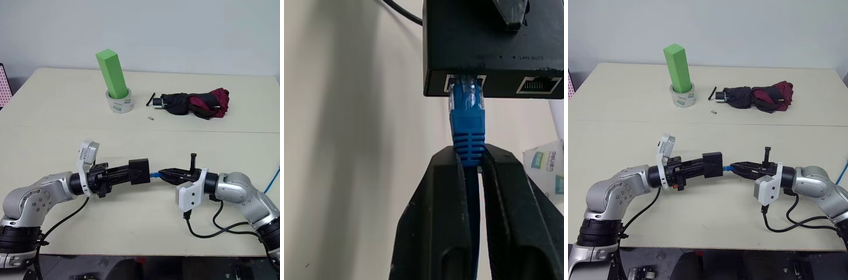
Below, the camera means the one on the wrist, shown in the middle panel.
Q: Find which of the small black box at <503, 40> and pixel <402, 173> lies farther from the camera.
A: pixel <402, 173>
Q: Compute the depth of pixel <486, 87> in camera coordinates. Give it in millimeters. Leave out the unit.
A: 108
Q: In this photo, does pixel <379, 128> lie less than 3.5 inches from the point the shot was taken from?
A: no
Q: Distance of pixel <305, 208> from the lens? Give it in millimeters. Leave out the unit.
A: 137
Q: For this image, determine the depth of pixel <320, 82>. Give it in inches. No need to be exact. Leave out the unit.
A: 7
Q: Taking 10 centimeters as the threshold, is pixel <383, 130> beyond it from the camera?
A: yes
